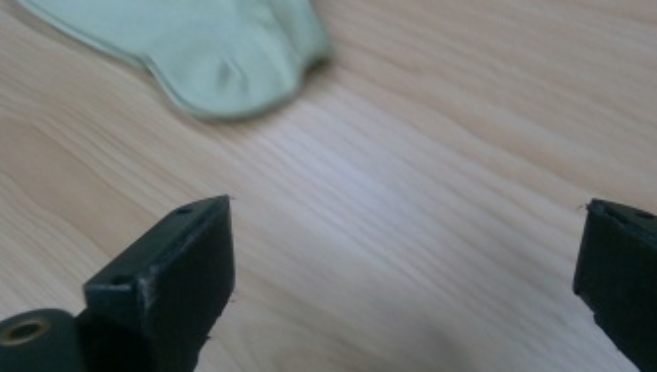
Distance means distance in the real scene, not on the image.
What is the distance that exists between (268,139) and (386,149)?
5.0 cm

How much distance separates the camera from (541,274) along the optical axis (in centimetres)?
14.1

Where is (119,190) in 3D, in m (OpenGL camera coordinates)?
(-0.082, -0.002, -0.176)

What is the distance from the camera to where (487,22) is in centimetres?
21.0

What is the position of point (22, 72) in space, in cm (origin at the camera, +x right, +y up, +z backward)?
(-14.5, 5.4, -21.8)

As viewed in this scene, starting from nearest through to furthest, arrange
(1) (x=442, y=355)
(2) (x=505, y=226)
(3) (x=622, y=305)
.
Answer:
(3) (x=622, y=305), (1) (x=442, y=355), (2) (x=505, y=226)

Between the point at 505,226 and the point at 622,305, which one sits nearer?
the point at 622,305

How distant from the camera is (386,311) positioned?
0.140 m

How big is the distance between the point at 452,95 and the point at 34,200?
0.576 ft

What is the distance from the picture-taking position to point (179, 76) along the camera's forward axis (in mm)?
206

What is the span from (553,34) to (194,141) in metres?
0.174

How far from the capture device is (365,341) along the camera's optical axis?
13.5cm

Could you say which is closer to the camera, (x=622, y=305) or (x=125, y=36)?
(x=622, y=305)

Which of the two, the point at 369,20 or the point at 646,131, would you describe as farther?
the point at 369,20

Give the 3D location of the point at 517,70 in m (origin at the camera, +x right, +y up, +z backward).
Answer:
(0.086, 0.053, -0.192)

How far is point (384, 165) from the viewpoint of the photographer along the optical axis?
17.0 cm

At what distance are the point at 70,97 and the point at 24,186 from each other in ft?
0.157

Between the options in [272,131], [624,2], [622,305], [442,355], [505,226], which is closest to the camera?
[622,305]

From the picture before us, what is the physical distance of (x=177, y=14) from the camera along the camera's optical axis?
0.232 meters

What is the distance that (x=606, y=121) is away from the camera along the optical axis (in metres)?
0.172

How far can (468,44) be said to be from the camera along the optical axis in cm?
20.3

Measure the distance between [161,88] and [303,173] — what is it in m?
0.084

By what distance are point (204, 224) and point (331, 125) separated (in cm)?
10.7
